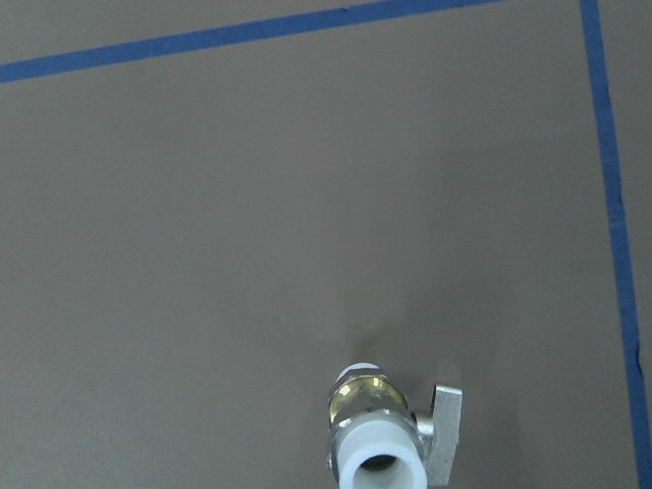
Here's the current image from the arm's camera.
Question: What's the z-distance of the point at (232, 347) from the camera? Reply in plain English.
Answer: It's roughly 10.8 inches from the lens.

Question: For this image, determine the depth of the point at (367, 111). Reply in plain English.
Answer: It's roughly 10.4 inches from the lens.

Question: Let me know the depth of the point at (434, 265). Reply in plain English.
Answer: Around 10.7 inches.

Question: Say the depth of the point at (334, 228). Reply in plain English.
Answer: The point at (334, 228) sits about 10.6 inches away.

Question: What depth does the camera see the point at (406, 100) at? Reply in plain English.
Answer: Roughly 10.4 inches.

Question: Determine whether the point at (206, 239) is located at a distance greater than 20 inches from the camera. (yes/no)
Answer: no

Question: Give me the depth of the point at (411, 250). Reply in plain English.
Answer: Roughly 10.7 inches.

